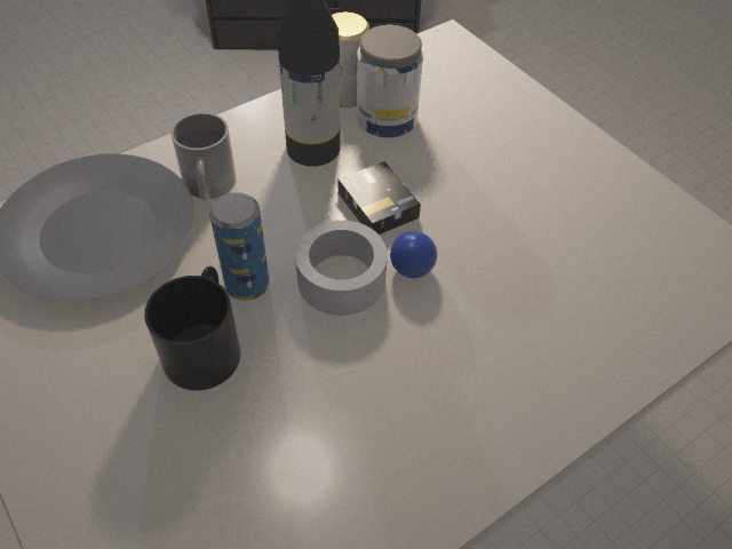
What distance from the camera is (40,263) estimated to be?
2.865ft

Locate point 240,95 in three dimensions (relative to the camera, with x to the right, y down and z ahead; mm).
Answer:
(-371, -530, 2139)

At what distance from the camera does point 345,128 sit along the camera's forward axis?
3.444ft

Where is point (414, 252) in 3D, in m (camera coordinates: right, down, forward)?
(0.056, -0.026, 0.839)

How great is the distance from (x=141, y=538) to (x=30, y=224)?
17.34 inches

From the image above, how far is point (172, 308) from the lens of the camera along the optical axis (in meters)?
0.782

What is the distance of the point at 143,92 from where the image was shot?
213.9cm

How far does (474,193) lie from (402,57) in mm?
202

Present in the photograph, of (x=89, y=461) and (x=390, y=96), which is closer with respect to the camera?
(x=89, y=461)

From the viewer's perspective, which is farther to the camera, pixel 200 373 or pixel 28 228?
pixel 28 228

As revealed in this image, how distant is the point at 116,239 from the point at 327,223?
269 mm

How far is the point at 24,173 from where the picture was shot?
1917 mm

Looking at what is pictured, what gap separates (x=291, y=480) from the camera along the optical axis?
718 millimetres

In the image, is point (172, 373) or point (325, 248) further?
point (325, 248)

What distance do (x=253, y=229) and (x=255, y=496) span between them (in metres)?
0.272

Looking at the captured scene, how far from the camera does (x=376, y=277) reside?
2.688 feet

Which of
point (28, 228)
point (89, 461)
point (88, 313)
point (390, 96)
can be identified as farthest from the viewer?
point (390, 96)

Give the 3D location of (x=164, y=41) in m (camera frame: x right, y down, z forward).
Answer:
(-0.642, -0.741, 2.298)

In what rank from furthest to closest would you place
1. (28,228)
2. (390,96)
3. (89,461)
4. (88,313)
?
(390,96)
(28,228)
(88,313)
(89,461)

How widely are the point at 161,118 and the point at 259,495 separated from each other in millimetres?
1587

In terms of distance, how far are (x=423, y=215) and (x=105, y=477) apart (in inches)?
19.36

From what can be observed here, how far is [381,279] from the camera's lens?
2.741 ft

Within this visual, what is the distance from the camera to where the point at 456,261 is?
2.949 ft
